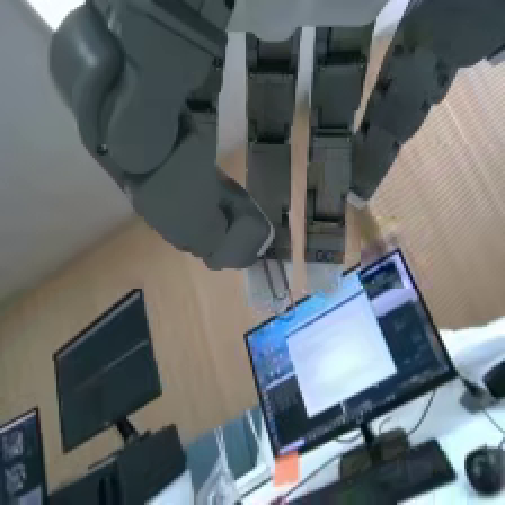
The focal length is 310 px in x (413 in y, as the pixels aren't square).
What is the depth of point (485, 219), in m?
2.31
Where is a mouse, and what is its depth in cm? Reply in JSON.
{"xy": [485, 467], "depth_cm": 54.4}
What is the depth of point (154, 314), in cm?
301.4
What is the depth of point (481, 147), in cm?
243.9
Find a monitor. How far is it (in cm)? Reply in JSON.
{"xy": [323, 368], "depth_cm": 93.5}
